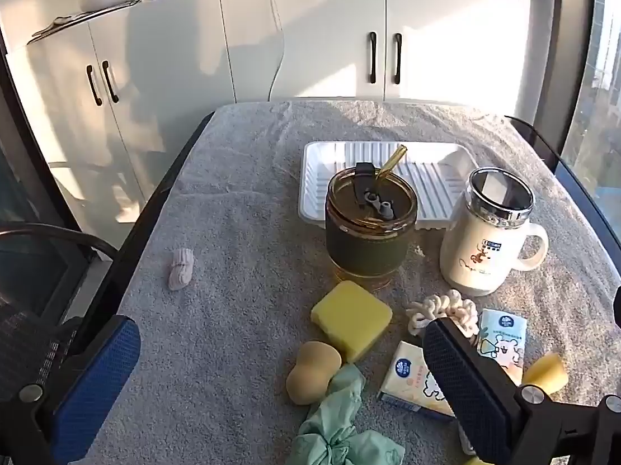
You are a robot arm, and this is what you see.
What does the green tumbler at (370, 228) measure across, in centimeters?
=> 8.5 cm
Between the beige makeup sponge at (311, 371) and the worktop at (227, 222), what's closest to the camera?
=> the beige makeup sponge
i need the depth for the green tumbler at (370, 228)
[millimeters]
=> 291 mm
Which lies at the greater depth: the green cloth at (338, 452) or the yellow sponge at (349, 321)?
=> the yellow sponge
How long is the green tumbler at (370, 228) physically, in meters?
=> 0.129 m
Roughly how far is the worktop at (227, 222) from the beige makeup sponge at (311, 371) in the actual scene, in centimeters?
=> 25.3 cm
